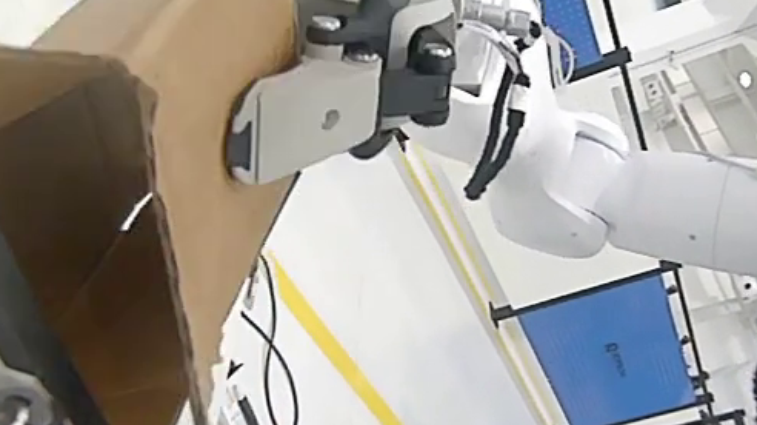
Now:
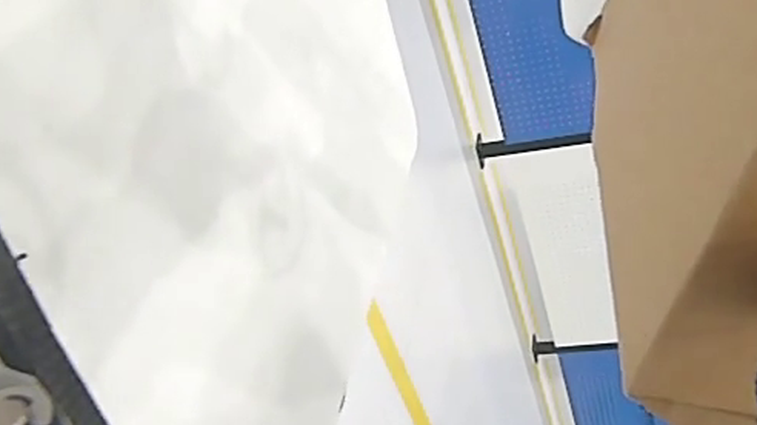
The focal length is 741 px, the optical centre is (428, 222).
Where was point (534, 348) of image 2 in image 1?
[492, 315]
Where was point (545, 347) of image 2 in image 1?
[503, 312]
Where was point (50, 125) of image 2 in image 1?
out of view
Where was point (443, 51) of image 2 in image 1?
hidden
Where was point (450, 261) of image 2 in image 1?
[387, 251]
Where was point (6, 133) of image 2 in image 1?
out of view
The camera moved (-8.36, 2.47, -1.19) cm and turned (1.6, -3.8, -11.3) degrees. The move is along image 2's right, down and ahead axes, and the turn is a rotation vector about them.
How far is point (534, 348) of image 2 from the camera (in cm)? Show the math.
Same point in image 1: (492, 315)
Lens distortion: small
Corrected for the turn = (492, 315) rotated by (-1.6, 3.8, 11.3) degrees = (520, 352)
Disparity in x = 520 − 534 = -14 px
Pixels from centre = 520 − 428 = 92 px
Depth = (focal length × move right − pixels from centre × move ahead) ÷ disparity = (741 × (-8.36) − 92 × (-1.19)) ÷ (-14) = (-6194.76 − (-109.48)) ÷ (-14) = -6085.28 ÷ (-14) = 434.7 cm
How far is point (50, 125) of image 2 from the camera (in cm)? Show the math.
Same point in image 1: out of view, so can't triangulate
Estimated depth ≈ 25.7 cm
